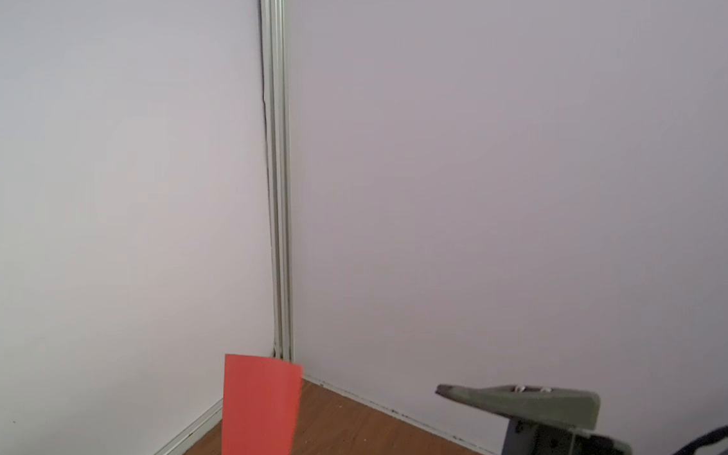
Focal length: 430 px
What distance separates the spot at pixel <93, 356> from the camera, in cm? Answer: 50.3 centimeters
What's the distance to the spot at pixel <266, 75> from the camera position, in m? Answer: 0.740 meters
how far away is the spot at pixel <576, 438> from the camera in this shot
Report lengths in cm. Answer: 27.3 centimeters
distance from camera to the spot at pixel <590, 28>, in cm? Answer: 58.5 centimeters
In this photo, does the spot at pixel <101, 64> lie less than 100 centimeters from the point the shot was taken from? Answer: yes
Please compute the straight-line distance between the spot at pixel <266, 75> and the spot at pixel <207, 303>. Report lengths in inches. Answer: 14.3 inches
